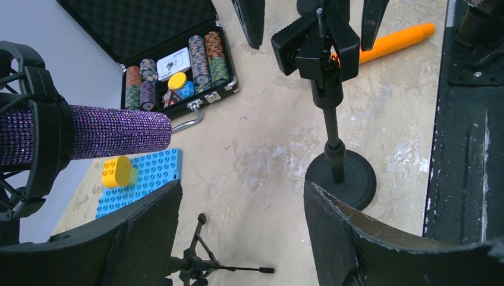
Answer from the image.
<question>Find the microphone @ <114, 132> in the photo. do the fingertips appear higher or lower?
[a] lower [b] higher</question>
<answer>a</answer>
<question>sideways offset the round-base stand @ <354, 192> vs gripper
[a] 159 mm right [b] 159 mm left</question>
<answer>a</answer>
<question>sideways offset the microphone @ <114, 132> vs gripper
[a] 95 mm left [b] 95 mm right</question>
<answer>a</answer>
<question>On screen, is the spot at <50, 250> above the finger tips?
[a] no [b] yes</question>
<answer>a</answer>
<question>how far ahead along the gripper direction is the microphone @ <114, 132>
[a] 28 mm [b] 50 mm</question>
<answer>b</answer>
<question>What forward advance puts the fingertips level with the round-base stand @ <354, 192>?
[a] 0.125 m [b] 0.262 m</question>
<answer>a</answer>
